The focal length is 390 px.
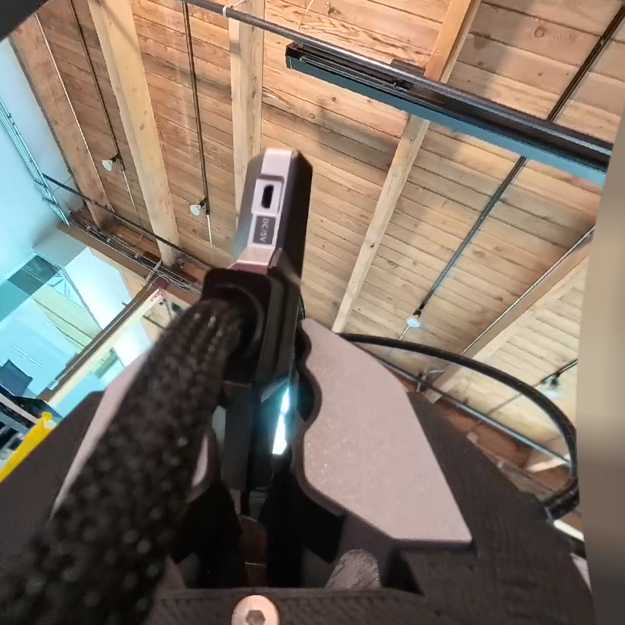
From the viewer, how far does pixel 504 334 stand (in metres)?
3.24

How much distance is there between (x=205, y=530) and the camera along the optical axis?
68 mm

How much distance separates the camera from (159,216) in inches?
178.53

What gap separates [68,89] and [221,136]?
2011 millimetres

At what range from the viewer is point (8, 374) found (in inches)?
131.47

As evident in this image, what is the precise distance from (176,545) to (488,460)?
0.06 m

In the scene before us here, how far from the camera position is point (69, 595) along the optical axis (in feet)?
0.12

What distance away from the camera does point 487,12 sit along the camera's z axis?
2.25m

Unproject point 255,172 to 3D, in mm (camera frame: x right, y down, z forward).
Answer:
(-18, -39, 117)

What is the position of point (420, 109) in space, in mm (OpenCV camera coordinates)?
(516, -1015, 2243)

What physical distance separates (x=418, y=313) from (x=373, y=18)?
2.23m

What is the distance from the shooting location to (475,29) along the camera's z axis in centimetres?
231.6

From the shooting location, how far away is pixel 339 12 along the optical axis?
2.53 meters

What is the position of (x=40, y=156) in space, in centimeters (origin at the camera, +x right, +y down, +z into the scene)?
(-343.0, -192.3, 468.8)

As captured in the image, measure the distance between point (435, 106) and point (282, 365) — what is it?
7.891ft

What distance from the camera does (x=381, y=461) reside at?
75mm
